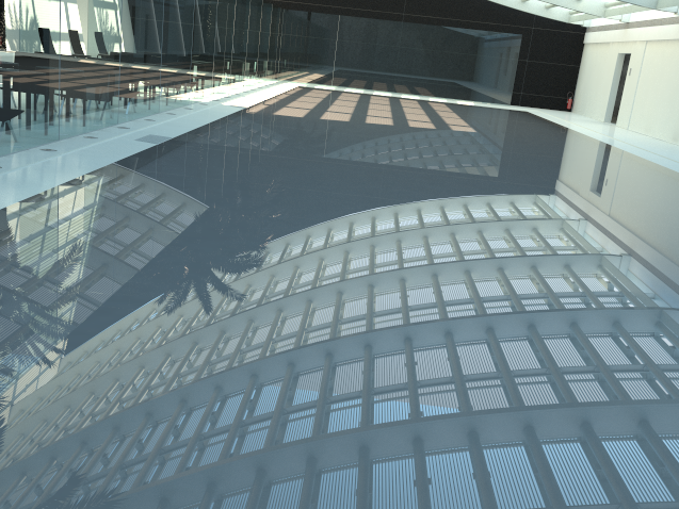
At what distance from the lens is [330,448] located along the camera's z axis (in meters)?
3.67

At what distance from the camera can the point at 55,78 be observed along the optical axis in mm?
11712

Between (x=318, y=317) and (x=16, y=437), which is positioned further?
(x=318, y=317)

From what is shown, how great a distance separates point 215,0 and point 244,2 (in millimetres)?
4759

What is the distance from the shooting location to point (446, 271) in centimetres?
721

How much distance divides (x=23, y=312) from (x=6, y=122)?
19.2 ft

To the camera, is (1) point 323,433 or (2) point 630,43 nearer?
(1) point 323,433

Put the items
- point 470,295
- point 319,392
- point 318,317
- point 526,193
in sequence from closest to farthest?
point 319,392, point 318,317, point 470,295, point 526,193

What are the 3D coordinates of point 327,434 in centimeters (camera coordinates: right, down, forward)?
(-5, 75, 381)

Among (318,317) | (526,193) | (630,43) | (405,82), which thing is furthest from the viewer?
(405,82)

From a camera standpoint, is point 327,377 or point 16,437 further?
point 327,377

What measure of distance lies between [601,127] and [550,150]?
11281mm

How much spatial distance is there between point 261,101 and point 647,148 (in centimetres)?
963

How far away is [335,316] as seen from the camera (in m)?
5.60

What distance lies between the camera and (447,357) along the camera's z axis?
5.06 m

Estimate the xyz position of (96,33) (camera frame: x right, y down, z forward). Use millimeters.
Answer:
(-3358, -3011, 13254)

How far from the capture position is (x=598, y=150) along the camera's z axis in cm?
2100

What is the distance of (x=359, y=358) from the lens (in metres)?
4.86

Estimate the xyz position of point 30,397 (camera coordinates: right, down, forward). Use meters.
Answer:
(-1.30, 0.60, 3.83)

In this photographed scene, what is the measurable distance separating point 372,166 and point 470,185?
158cm

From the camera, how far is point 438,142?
18.6 meters

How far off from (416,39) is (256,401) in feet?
115

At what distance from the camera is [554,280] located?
7.31m
